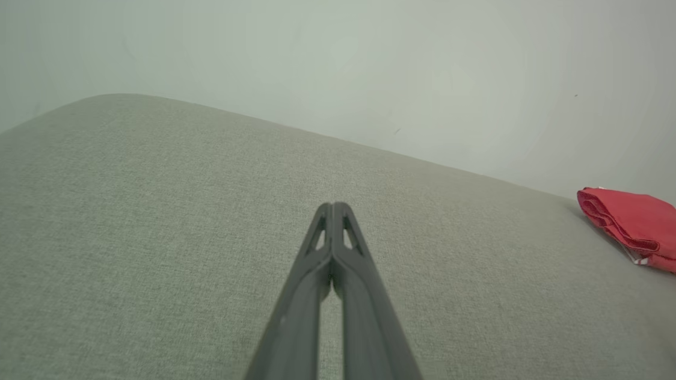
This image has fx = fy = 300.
Am I right that the spot at pixel x=649, y=316 is closer to the camera than the spot at pixel x=626, y=224, or not? (Y/N)
Y
The spot at pixel x=7, y=275 and the spot at pixel x=533, y=75: which of them is farther from the lens?
the spot at pixel x=533, y=75
the depth at the spot at pixel x=78, y=0? Write numbers in words.
five hundred nine millimetres
So how far is the spot at pixel x=78, y=0 from the spot at pixel x=533, y=75? Write numbers in words.
nine hundred twelve millimetres
Which of the spot at pixel x=91, y=306 or the spot at pixel x=227, y=118 is the shorter distance from the camera?
the spot at pixel x=91, y=306
how far apart the spot at pixel x=649, y=316 and the spot at pixel x=7, y=275
Write numbers in words.
five hundred thirty-six millimetres
